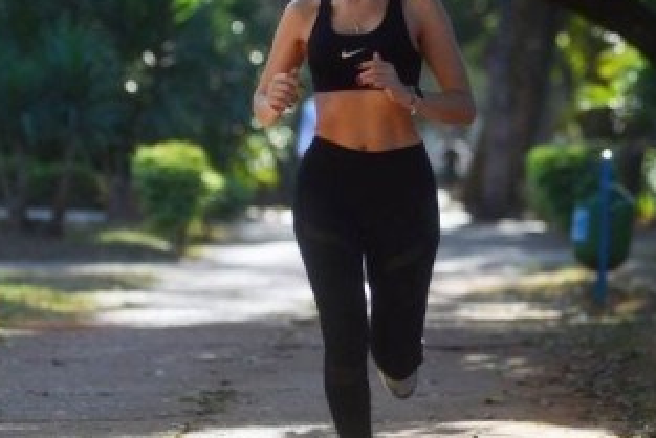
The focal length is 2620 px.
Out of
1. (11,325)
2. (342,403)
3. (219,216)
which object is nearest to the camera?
(342,403)

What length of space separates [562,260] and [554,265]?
1.00m

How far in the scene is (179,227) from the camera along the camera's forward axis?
102ft

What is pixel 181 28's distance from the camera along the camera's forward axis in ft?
115

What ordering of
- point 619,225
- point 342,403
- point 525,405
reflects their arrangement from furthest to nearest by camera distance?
point 619,225
point 525,405
point 342,403

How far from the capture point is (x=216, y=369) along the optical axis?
14091mm

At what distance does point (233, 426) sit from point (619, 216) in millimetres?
11234

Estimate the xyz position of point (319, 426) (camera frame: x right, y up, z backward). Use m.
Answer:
(-0.03, -0.85, -10.77)

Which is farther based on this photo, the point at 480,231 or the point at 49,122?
the point at 480,231

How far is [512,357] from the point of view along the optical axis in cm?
1495

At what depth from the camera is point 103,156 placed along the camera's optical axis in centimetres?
3411

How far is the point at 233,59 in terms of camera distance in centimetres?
3772

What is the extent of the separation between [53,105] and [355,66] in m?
23.3

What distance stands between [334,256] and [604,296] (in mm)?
13343

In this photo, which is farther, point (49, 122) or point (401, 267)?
point (49, 122)

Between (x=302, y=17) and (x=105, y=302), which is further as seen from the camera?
(x=105, y=302)

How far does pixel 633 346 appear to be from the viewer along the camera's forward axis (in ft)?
49.5

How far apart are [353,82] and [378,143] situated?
197 mm

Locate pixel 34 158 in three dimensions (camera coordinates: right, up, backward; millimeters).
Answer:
(-3698, 766, -32987)

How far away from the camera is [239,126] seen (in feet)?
128

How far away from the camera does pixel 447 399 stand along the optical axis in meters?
12.2

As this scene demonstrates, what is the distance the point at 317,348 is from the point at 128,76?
19.2m

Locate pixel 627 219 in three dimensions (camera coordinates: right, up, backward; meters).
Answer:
(2.50, 0.00, -21.80)
